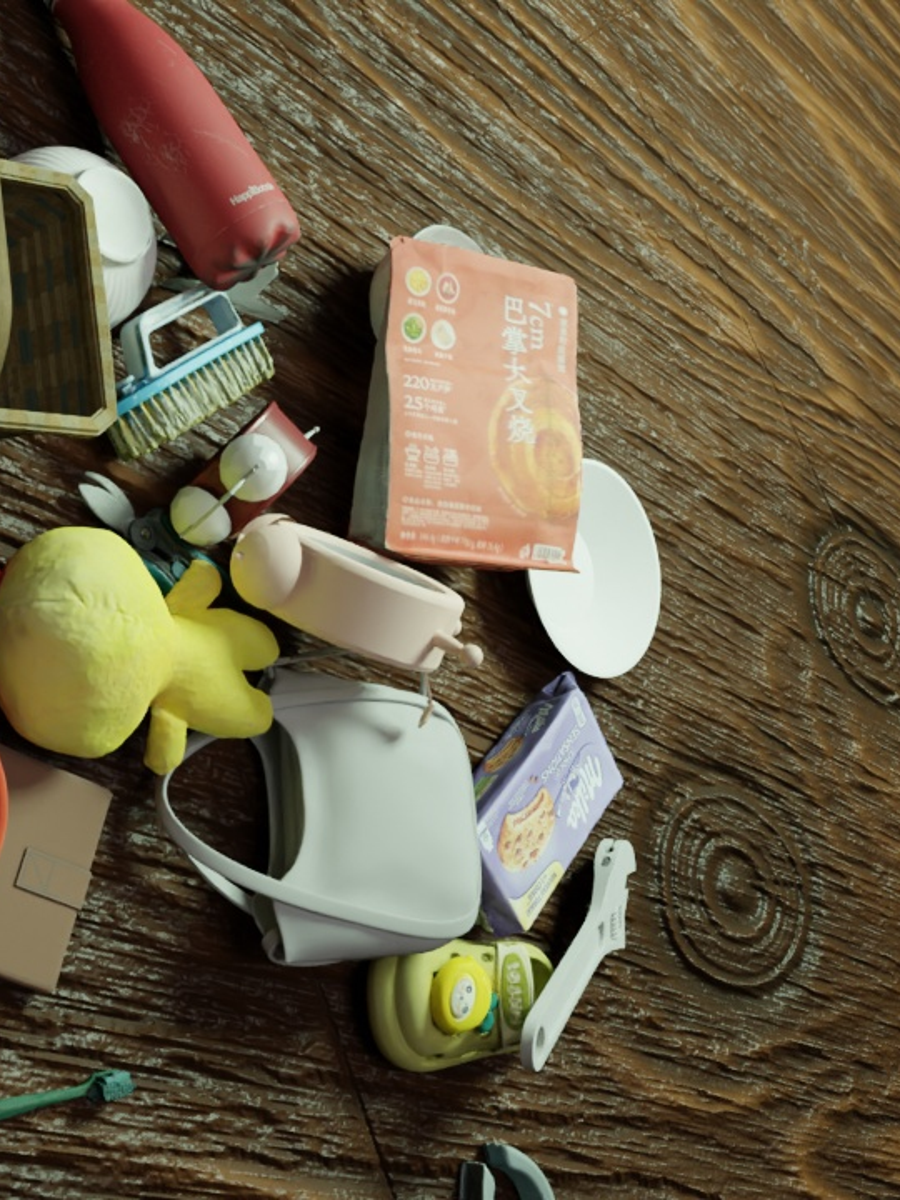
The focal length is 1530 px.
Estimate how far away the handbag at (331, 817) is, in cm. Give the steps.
Edge pixels: (157, 812), (475, 812)
Actual span parallel to the image plane ≈ 20.3 cm
Span in the image = 475 - 157 = 318 px
Depth = focal length · actual span / span in the image = 1530 · 20.3 / 318 = 97.7 cm
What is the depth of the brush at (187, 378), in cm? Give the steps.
Edge pixels: (110, 427), (264, 331)
Actual span parallel to the image plane ≈ 11.4 cm
Span in the image = √((264 - 110)² + (427 - 331)²) = 181 px
Depth = focal length · actual span / span in the image = 1530 · 11.4 / 181 = 96.4 cm
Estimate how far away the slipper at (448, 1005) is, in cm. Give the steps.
Edge pixels: (368, 1016), (552, 970)
Actual span parallel to the image plane ≈ 13.0 cm
Span in the image = √((552 - 368)² + (1016 - 970)²) = 190 px
Depth = focal length · actual span / span in the image = 1530 · 13.0 / 190 = 104.7 cm
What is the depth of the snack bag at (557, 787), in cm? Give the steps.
Edge pixels: (567, 672), (498, 935)
Actual span parallel to the image plane ≈ 20.0 cm
Span in the image = √((567 - 498)² + (935 - 672)²) = 272 px
Depth = focal length · actual span / span in the image = 1530 · 20.0 / 272 = 112.5 cm
